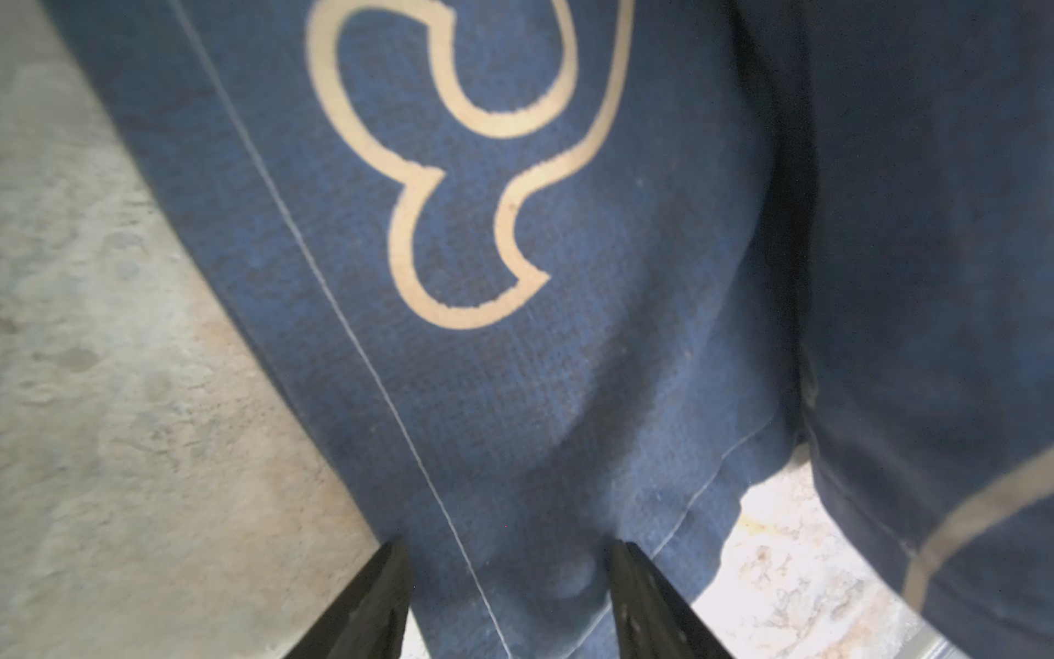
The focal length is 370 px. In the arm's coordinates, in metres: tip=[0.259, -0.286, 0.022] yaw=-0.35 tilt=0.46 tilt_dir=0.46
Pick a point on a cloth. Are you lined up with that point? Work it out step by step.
Cloth: pixel (539, 227)
Where the gripper would land: (513, 532)
Gap right in the picture ≈ 0.005 m
Gap up in the picture ≈ 0.074 m
Picture right, in the arm's axes = (cos(yaw), sin(yaw)) = (cos(-0.35), sin(-0.35)) = (0.939, -0.343)
Picture up, in the arm's axes = (-sin(yaw), cos(yaw)) = (0.343, 0.939)
Move = gap right × picture right + gap up × picture up = 0.005 × (0.939, -0.343) + 0.074 × (0.343, 0.939) = (0.030, 0.068) m
Target = tip + move = (0.259, -0.286) + (0.030, 0.068) = (0.289, -0.218) m
Length of the move = √(0.030² + 0.068²) = 0.074 m
Lined up (within 0.02 m)? 0.074 ≥ 0.02, so no
